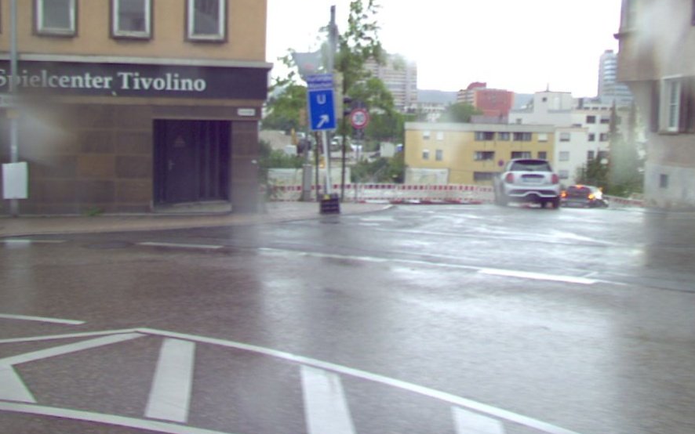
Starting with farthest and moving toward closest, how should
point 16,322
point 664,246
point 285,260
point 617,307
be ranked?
point 16,322 > point 664,246 > point 285,260 > point 617,307

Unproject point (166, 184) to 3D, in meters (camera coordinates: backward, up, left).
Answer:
(-20.75, 0.84, 4.81)

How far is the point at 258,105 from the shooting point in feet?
63.3

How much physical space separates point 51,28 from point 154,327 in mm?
8306

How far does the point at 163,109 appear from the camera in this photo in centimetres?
1897

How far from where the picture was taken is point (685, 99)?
79.2ft

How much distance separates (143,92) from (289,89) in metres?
15.3

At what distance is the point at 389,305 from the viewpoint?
8.18m

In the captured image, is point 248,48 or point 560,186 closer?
point 248,48

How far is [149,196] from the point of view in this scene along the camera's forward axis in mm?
19182

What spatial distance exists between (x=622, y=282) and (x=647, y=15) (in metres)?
19.9

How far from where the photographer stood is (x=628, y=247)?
12.4m

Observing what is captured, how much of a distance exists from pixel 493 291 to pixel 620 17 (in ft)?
70.4

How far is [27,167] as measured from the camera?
60.5 ft

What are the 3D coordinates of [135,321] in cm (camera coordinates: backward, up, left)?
(-1896, -245, 513)

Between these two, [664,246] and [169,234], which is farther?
[169,234]

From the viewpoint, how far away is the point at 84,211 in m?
18.9

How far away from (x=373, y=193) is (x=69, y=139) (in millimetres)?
27610

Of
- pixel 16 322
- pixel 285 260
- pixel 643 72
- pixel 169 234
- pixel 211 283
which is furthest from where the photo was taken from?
pixel 643 72

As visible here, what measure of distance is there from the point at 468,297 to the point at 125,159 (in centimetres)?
1272

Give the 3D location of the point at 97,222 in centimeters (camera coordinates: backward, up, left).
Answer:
(-1791, -12, 573)

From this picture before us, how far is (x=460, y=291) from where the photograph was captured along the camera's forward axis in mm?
8774

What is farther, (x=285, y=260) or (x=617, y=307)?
(x=285, y=260)
